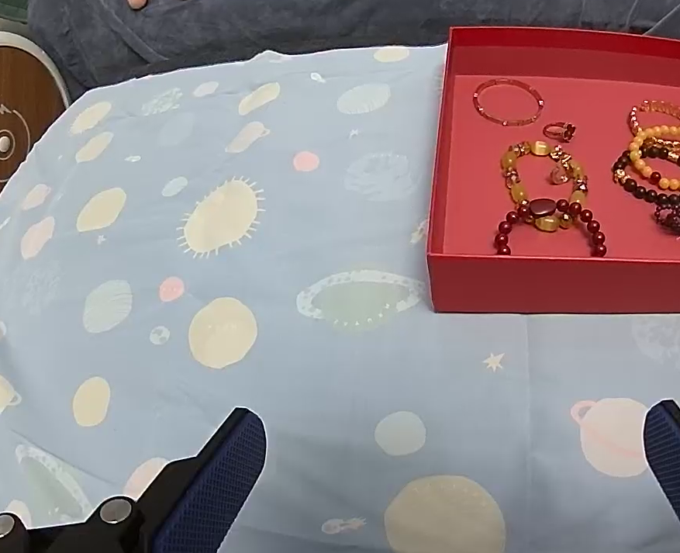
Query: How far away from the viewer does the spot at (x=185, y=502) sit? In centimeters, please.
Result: 8.0 cm
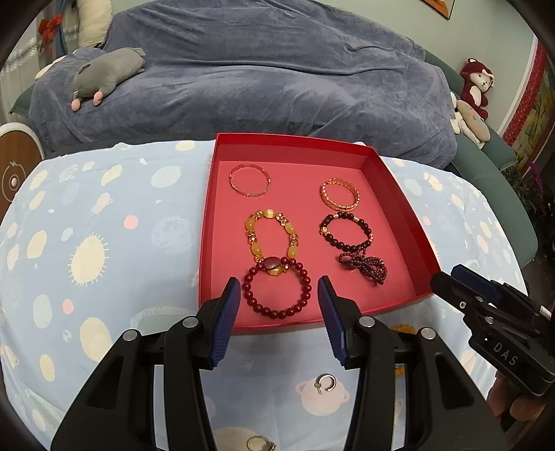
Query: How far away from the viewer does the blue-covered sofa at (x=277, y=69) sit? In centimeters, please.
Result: 80.4 cm
